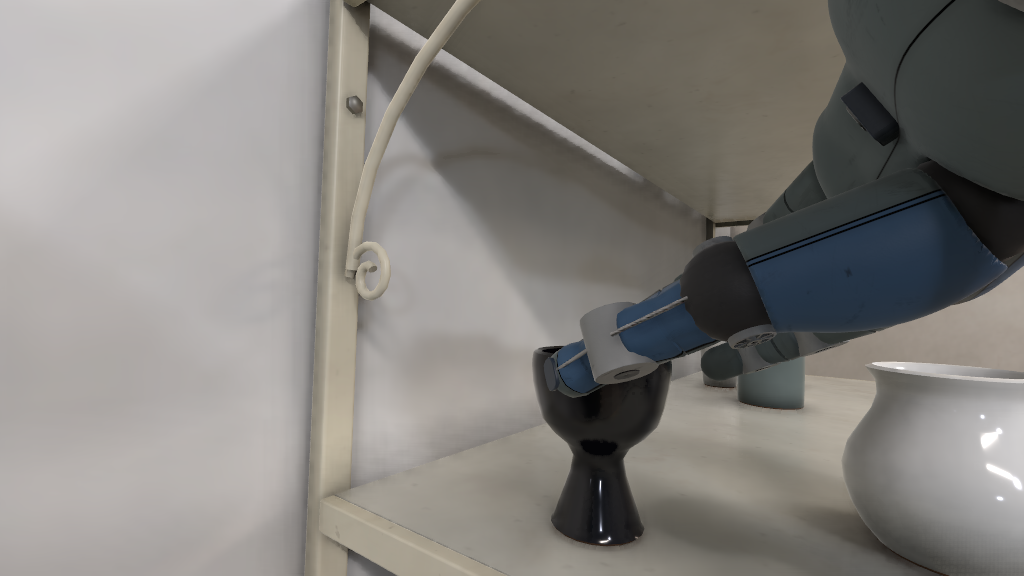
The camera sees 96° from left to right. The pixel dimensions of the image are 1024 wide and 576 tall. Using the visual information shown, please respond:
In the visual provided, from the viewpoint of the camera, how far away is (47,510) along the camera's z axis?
0.24 meters

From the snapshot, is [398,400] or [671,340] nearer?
[671,340]

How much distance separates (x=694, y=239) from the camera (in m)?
1.18

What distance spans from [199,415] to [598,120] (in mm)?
526

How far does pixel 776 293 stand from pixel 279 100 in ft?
1.14

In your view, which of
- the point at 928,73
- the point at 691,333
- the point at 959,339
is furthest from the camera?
the point at 959,339

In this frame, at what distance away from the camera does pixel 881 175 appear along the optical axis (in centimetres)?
19.0

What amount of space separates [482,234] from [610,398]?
0.29 m

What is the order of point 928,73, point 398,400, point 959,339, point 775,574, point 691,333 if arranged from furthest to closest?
point 959,339 → point 398,400 → point 775,574 → point 691,333 → point 928,73

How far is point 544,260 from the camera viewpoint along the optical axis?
626 millimetres

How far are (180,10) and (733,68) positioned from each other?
0.46 metres

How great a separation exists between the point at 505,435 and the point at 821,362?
3.949ft

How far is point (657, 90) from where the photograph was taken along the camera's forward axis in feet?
1.69

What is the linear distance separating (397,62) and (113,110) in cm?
22.9

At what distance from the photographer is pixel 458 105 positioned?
0.49 metres

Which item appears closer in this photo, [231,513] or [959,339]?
[231,513]

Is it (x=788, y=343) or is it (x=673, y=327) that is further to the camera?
(x=788, y=343)

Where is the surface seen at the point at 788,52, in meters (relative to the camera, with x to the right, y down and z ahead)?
(0.257, -0.219, 0.434)

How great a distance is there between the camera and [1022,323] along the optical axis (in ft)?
3.66

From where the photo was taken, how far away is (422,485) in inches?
14.74

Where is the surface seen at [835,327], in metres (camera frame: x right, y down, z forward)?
(0.112, 0.014, 0.162)

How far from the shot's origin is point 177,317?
0.29 m

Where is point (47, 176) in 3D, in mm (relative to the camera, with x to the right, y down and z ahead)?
(-243, -58, 244)
